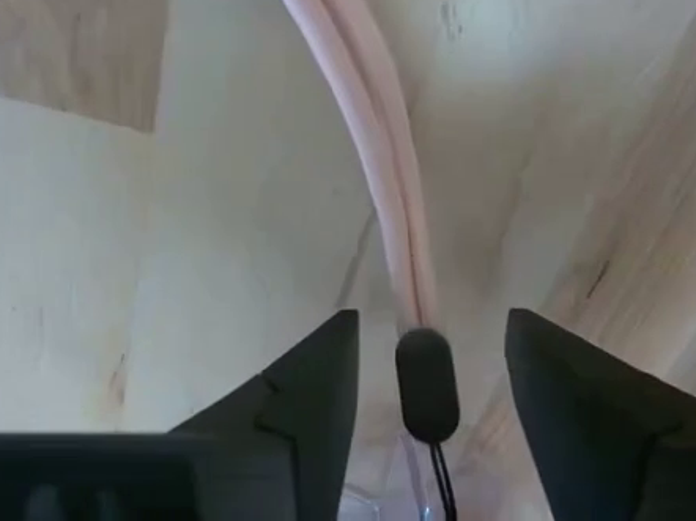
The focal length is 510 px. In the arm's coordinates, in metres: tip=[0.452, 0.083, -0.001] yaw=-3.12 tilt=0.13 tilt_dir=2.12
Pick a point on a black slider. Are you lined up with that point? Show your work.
Black slider: pixel (427, 383)
Spot straight below the gripper: (434, 328)
Gap right in the picture ≈ -0.003 m
Gap up in the picture ≈ -0.006 m
Picture right, in the arm's axes = (cos(yaw), sin(yaw)) = (cos(-3.12), sin(-3.12)) = (-1.000, -0.022)
Picture up, in the arm's axes = (-sin(yaw), cos(yaw)) = (0.022, -1.000)
Move = gap right × picture right + gap up × picture up = -0.003 × (-1.000, -0.022) + (-0.006) × (0.022, -1.000) = (0.003, 0.006) m
Goal = tip + move = (0.452, 0.083) + (0.003, 0.006) = (0.455, 0.089) m
Length of the move = √(0.003² + 0.006²) = 0.007 m
Lined up (within 0.02 m)? 0.007 < 0.02, so yes
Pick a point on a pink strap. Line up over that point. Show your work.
Pink strap: pixel (370, 142)
Spot straight below the gripper: (434, 328)
Gap right in the picture ≈ -0.013 m
Gap up in the picture ≈ 0.039 m
Picture right, in the arm's axes = (cos(yaw), sin(yaw)) = (cos(-3.12), sin(-3.12)) = (-1.000, -0.022)
Picture up, in the arm's axes = (-sin(yaw), cos(yaw)) = (0.022, -1.000)
Move = gap right × picture right + gap up × picture up = -0.013 × (-1.000, -0.022) + 0.039 × (0.022, -1.000) = (0.014, -0.039) m
Goal = tip + move = (0.452, 0.083) + (0.014, -0.039) = (0.466, 0.044) m
Length of the move = √(0.014² + (-0.039)²) = 0.041 m
Already lined up (within 0.02 m)? 0.041 ≥ 0.02, so no
